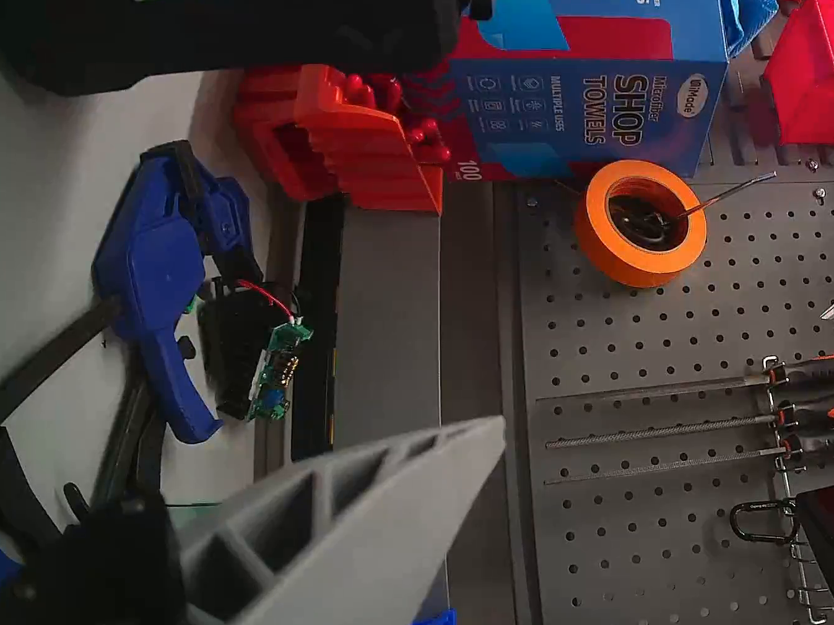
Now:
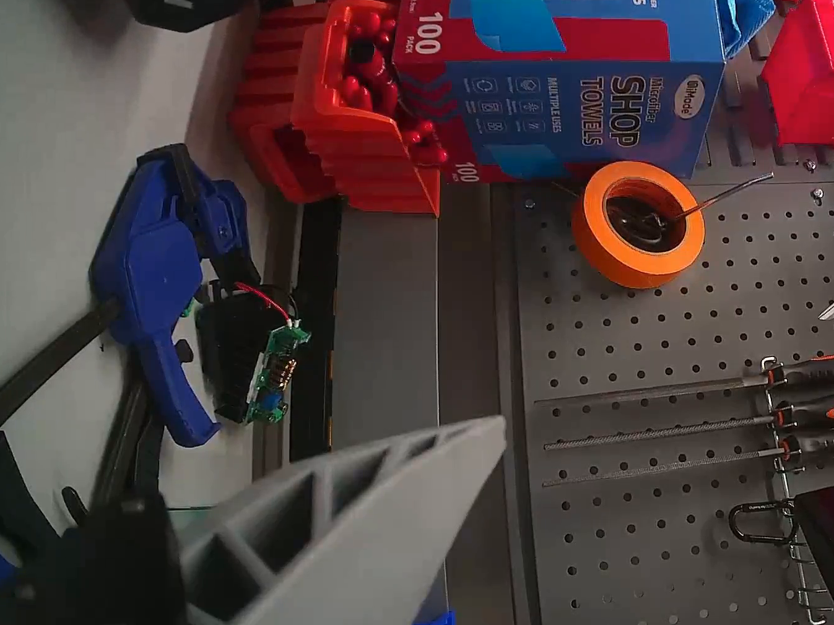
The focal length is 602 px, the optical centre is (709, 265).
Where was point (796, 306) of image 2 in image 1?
[798, 305]
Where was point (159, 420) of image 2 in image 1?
[161, 417]
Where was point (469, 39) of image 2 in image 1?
[472, 37]
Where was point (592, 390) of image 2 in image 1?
[594, 389]
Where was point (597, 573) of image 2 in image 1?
[599, 571]
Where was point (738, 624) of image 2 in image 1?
[739, 623]
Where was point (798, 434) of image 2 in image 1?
[799, 433]
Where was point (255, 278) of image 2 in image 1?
[257, 275]
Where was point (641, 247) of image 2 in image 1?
[643, 246]
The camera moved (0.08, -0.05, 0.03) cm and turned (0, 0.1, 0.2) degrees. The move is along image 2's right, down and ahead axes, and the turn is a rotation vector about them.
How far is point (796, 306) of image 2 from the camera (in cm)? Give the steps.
Same point in image 1: (798, 305)
Lens distortion: small
With the camera's turn undone = (798, 305) rotated by (0, -0.1, -0.2) degrees = (797, 305)
Disparity in x = 797 - 796 = 1 px, too small to triangulate
Depth ≈ 59.8 cm
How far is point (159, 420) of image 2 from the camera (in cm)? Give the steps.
Same point in image 1: (161, 417)
Lens distortion: too large to triangulate
Depth ≈ 29.8 cm
